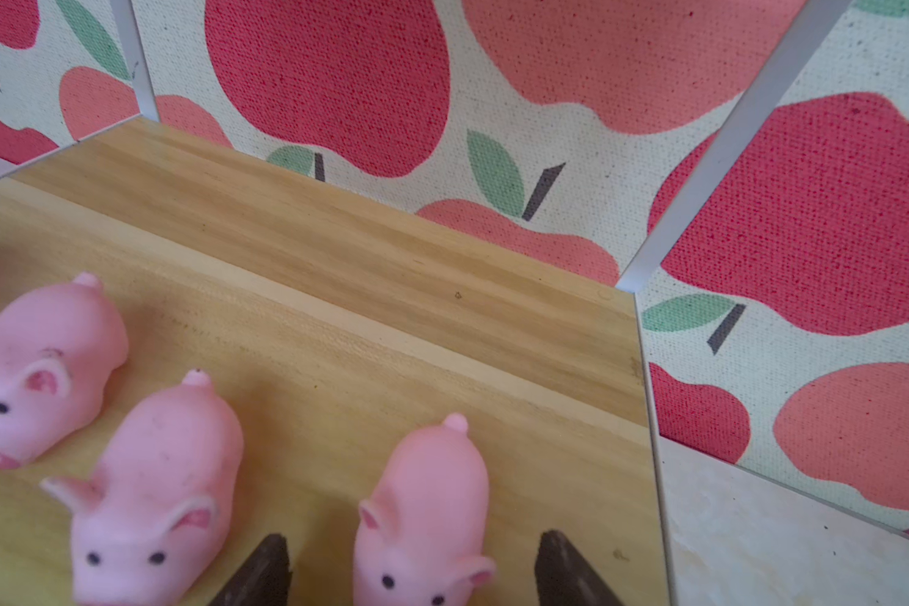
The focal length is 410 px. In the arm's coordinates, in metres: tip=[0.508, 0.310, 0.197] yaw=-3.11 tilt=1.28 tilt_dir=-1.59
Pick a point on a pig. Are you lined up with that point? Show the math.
Pig: at (424, 478)
Spot straight below the gripper: (407, 553)
Error right in the picture ≈ 0.003 m
Error up in the picture ≈ 0.014 m
Picture right, in the arm's axes = (cos(yaw), sin(yaw)) = (cos(-3.11), sin(-3.11)) = (-1.000, -0.032)
Picture up, in the arm's axes = (-sin(yaw), cos(yaw)) = (0.032, -1.000)
Move = error right * picture right + error up * picture up = 0.003 * (-1.000, -0.032) + 0.014 * (0.032, -1.000) = (-0.003, -0.014) m
New position = tip + move = (0.508, 0.310) + (-0.003, -0.014) = (0.505, 0.296) m
Length of the move = sqrt((-0.003)^2 + (-0.014)^2) = 0.014 m
Lined up (within 0.02 m)? 0.014 < 0.02, so yes
